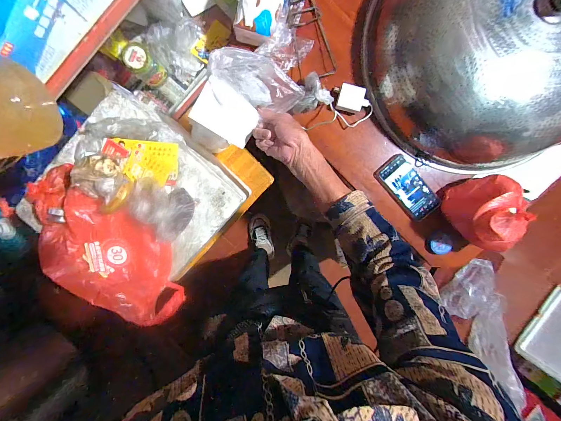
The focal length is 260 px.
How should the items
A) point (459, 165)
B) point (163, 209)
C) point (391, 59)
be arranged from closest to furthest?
point (163, 209)
point (391, 59)
point (459, 165)

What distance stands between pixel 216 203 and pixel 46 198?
270 mm

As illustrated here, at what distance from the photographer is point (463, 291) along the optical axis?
0.97 metres

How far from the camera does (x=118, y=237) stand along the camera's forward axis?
45.1 centimetres

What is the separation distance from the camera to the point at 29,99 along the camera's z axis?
27.8 centimetres

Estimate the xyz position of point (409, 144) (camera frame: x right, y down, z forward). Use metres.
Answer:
(0.312, -0.159, 0.634)

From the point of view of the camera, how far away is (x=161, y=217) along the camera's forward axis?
16.63 inches

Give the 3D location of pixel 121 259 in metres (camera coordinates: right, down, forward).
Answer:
(-0.276, 0.084, 0.453)

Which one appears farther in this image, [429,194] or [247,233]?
[247,233]

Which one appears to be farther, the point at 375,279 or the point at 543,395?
the point at 543,395

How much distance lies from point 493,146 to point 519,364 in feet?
4.99

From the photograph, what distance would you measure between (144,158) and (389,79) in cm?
53.0

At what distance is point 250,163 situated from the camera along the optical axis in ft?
2.34

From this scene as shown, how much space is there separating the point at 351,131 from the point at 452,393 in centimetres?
54.8

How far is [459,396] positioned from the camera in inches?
7.92

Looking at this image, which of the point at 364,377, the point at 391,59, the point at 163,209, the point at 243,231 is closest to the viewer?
the point at 364,377

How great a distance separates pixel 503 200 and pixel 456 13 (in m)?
0.37

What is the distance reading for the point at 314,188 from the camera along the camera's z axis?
1.389 ft

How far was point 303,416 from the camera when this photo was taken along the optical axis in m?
0.17

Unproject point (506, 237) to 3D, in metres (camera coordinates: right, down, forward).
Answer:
(0.489, 0.057, 0.566)

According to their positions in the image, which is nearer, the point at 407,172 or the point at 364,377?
the point at 364,377

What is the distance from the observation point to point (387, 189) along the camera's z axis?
0.66 m

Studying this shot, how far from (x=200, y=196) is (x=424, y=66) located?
1.661ft
